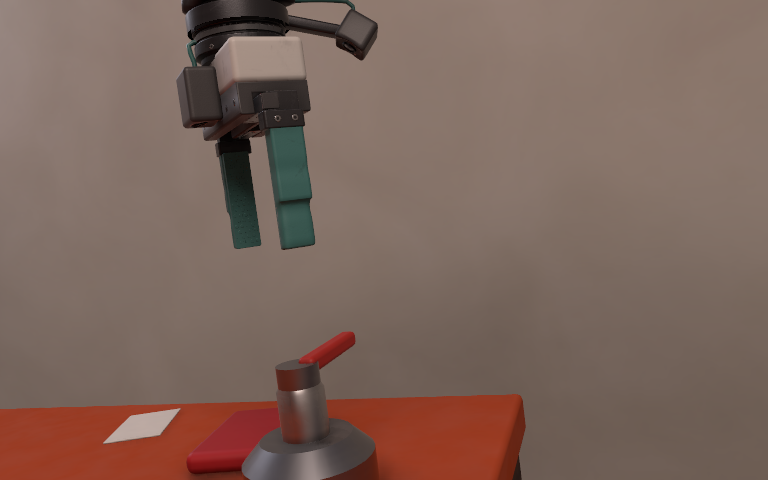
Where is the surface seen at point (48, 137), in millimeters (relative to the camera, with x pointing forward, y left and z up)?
(1635, 858, 262)

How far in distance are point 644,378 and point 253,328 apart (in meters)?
0.857

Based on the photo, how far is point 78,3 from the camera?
1568 millimetres

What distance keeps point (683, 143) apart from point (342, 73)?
69.7cm

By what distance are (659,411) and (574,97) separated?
2.074 feet

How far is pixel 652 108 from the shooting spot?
1197 millimetres

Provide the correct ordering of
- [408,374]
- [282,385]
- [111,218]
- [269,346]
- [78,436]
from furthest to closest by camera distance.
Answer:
[111,218] > [269,346] > [408,374] > [78,436] > [282,385]

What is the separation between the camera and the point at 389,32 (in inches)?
52.63

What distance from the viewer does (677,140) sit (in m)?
1.189

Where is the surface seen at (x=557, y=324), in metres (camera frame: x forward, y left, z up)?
(1.287, -0.350, -0.170)

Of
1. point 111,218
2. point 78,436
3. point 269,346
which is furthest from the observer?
point 111,218

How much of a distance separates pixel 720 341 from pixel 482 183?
21.21 inches

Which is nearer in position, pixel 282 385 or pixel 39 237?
pixel 282 385

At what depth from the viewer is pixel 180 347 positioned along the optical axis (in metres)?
1.571

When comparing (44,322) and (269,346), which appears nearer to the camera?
(269,346)

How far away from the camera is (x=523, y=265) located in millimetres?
1297

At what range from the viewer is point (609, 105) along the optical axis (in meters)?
1.219

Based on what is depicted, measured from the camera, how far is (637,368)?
4.096ft

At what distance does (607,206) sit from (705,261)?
0.665 feet

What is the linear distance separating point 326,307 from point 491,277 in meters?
0.379

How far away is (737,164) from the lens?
1.162 metres

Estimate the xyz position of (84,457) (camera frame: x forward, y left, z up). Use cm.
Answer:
(64.1, 30.1, -21.8)
